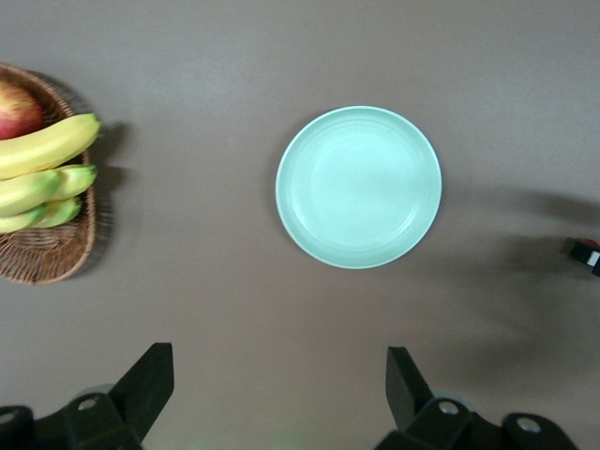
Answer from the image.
Q1. If we only count the gripper's forward direction, how far is the shallow mint-green plate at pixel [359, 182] from the fingertips?
1) 12.0 in
2) 8.1 in
3) 26.4 in
4) 17.8 in
A1. 1

Q2. In tool terms, how much left/right and up/down until the tool tip points at the shallow mint-green plate?
1) left: 3.2 in, up: 3.7 in
2) right: 3.2 in, up: 3.7 in
3) right: 3.2 in, down: 3.7 in
4) left: 3.2 in, down: 3.7 in
A2. 2

